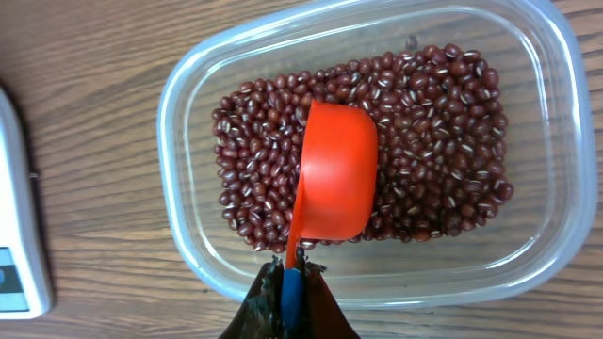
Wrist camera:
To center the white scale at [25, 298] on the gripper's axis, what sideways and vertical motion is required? 21.6 centimetres left and 12.2 centimetres down.
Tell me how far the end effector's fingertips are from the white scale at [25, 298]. 26.9 centimetres.
